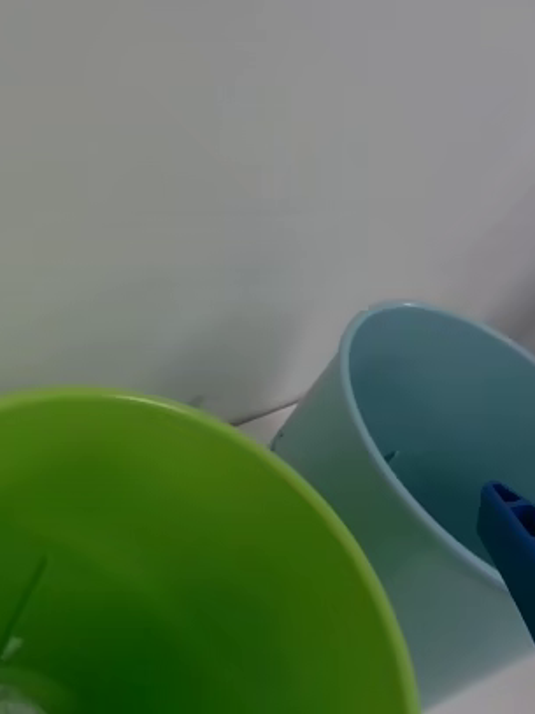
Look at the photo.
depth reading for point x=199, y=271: 36.4 centimeters
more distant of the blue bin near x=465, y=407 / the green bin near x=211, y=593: the blue bin
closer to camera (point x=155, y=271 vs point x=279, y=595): point x=279, y=595
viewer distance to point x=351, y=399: 28.4 centimeters
